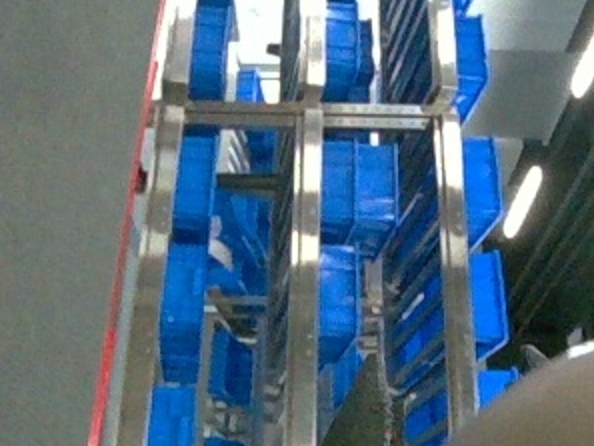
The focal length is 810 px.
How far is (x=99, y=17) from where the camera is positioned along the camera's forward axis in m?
0.592

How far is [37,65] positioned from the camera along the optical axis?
46.6 cm

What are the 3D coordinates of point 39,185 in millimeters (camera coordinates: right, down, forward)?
(-151, -23, 484)

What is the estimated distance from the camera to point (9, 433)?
1.502ft

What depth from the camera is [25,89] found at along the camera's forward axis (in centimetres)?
45.0

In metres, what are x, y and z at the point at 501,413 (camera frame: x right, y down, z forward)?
(0.020, 0.019, 0.079)

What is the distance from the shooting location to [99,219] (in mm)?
625

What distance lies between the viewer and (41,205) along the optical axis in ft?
1.609

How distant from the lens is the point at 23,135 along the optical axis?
0.451 metres

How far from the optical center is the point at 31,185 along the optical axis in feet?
1.534

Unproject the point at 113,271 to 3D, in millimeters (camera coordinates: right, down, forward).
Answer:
(-151, 39, 677)

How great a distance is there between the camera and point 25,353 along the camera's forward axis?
479mm
